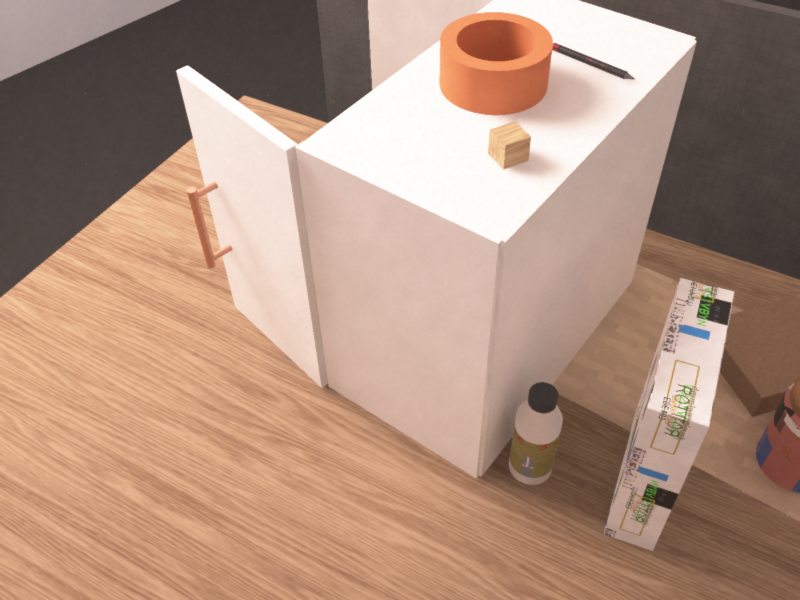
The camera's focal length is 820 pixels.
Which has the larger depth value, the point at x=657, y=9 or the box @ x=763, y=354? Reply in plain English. From the camera's viewpoint, the farther of the point at x=657, y=9 and the box @ x=763, y=354 is the point at x=657, y=9.
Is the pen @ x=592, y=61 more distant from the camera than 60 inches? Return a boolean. False
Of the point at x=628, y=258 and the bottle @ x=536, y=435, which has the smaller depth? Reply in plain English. Between the point at x=628, y=258 and the bottle @ x=536, y=435, the one closer to the camera is the bottle @ x=536, y=435.
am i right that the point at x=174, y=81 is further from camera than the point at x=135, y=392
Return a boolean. True
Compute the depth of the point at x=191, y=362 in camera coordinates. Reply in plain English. The distance from the camera to the point at x=191, y=362 comes out to 41.4 inches.
